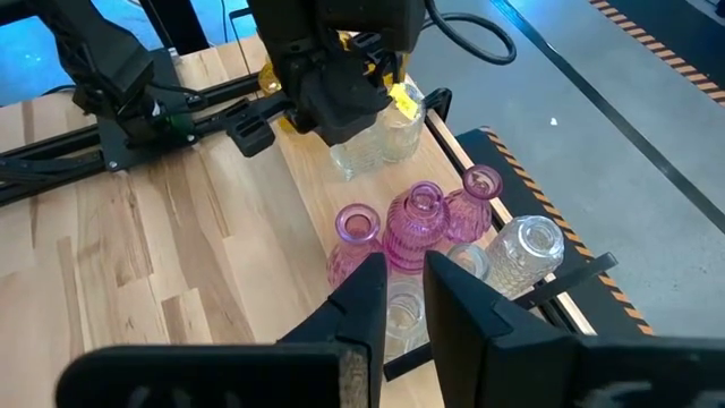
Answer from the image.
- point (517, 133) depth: 1.667 m
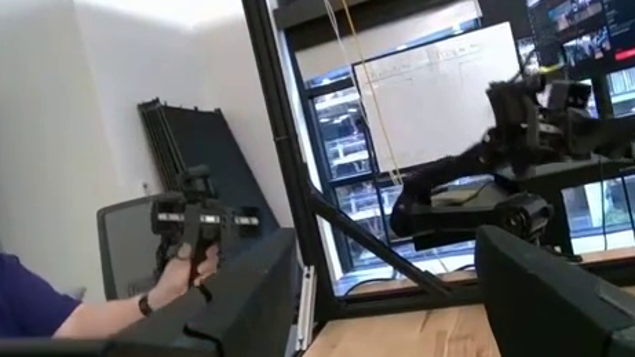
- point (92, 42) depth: 2.927 m
